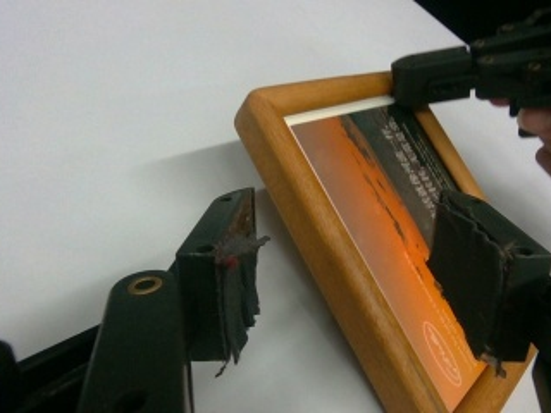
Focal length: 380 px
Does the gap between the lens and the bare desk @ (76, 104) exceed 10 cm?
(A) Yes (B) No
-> (A)
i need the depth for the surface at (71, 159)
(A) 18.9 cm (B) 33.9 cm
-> (A)
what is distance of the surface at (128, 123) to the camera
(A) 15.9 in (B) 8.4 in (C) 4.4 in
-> (B)
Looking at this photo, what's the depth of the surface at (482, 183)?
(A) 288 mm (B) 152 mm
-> (A)
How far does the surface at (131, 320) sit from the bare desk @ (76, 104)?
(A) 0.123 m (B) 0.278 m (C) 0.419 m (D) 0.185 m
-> (D)
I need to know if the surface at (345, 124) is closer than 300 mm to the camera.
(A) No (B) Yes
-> (B)
